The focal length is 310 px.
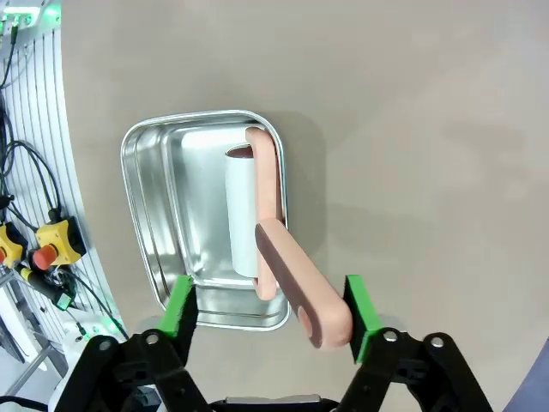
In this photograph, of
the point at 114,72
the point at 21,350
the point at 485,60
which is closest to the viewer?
the point at 485,60

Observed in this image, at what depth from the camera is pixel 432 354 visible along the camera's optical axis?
8.6 centimetres

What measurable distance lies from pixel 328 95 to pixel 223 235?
160 mm

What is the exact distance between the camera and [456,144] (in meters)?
0.229

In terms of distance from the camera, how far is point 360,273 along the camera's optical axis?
28.7cm

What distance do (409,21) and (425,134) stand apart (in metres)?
0.095

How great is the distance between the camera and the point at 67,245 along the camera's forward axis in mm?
480

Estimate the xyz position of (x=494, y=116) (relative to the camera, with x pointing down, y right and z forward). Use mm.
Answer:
(-82, 189, 213)

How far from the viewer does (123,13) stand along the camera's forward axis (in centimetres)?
23.0

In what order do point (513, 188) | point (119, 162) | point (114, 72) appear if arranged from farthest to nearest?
1. point (119, 162)
2. point (114, 72)
3. point (513, 188)

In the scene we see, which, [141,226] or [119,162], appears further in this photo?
[119,162]

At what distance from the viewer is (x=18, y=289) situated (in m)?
0.648

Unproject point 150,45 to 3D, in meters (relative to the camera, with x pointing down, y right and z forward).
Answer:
(-0.151, -0.113, 0.239)

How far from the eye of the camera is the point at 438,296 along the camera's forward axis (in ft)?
0.927

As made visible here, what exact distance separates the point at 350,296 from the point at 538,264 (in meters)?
0.284

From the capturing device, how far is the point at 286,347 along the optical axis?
1.109 feet

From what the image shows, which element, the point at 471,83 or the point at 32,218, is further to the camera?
the point at 32,218

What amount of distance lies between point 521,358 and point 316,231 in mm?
356

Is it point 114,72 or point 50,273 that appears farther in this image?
point 50,273

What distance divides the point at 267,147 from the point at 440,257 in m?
0.196

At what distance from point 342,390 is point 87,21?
0.526 m

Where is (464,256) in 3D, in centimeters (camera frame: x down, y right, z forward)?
(4.4, 18.4, 26.3)

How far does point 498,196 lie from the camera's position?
0.774 feet
